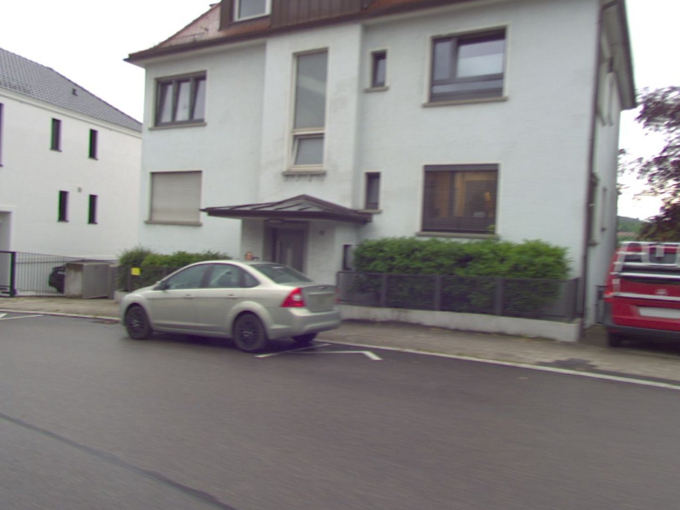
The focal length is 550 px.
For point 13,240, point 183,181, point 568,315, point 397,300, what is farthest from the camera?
point 13,240

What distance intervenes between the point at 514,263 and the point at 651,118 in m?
9.97

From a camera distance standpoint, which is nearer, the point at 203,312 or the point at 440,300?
the point at 203,312

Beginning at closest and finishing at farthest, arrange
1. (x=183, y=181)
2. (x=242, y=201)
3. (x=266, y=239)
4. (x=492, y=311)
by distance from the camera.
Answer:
(x=492, y=311) → (x=266, y=239) → (x=242, y=201) → (x=183, y=181)

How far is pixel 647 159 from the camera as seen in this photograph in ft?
69.5

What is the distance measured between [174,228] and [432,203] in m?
8.41

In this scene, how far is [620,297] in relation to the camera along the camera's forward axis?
9528mm

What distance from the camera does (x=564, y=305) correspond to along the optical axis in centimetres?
1135

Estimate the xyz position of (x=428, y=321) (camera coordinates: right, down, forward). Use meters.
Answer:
(1.89, 1.37, 11.74)

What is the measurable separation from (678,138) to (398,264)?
45.1ft

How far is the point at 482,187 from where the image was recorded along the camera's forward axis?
12.6 m

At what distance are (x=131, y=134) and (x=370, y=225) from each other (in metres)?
18.6

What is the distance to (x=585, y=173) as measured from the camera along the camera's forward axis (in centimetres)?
1125

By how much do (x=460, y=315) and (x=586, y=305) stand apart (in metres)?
2.58

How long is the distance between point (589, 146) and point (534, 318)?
3649 mm

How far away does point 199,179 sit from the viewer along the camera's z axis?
16701mm

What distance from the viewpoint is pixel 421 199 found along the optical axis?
12980mm

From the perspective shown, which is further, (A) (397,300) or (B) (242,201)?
(B) (242,201)

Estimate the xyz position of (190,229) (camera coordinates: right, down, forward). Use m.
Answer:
(-4.61, -0.76, 16.75)

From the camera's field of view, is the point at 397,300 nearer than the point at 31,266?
Yes

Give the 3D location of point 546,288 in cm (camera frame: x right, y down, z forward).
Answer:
(398, 63, 1059)

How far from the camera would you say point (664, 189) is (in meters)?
20.2

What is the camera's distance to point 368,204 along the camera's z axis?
13842 millimetres
